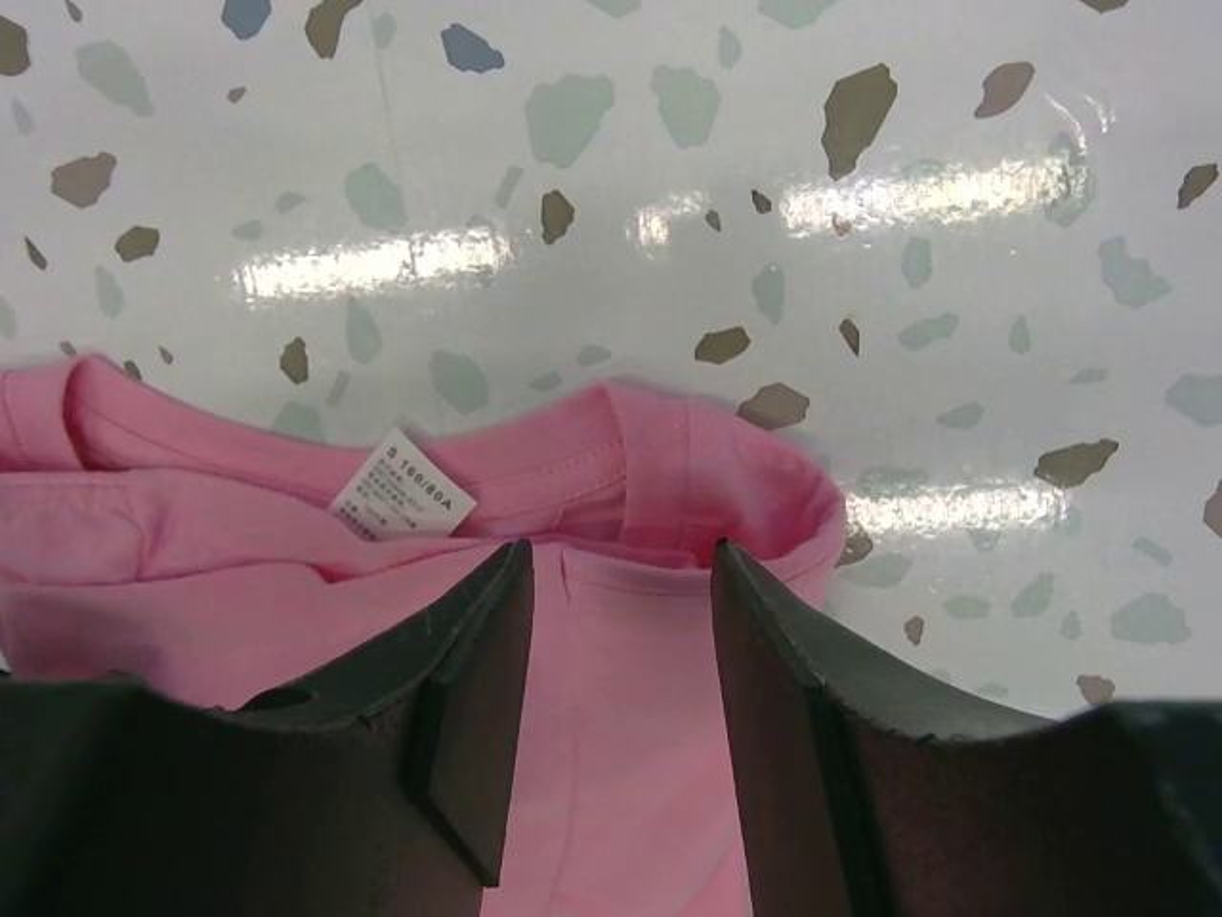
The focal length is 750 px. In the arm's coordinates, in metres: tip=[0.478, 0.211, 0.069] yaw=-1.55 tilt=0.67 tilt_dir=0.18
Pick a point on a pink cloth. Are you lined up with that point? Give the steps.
Pink cloth: at (176, 553)
Where the gripper would land if lowered straight down: (642, 506)
Gap right in the image: about -0.133 m
Gap up in the image: about -0.019 m
Image right, in the arm's axes = (cos(yaw), sin(yaw)) = (cos(-1.55), sin(-1.55)) = (0.021, -1.000)
Image up, in the arm's axes = (-sin(yaw), cos(yaw)) = (1.000, 0.021)
Move = gap right * image right + gap up * image up = -0.133 * (0.021, -1.000) + (-0.019) * (1.000, 0.021) = (-0.022, 0.133) m
New position = tip + move = (0.478, 0.211) + (-0.022, 0.133) = (0.456, 0.344) m
Distance to move = sqrt((-0.022)^2 + 0.133^2) = 0.135 m
Lined up (within 0.02 m)? 0.135 >= 0.02, so no
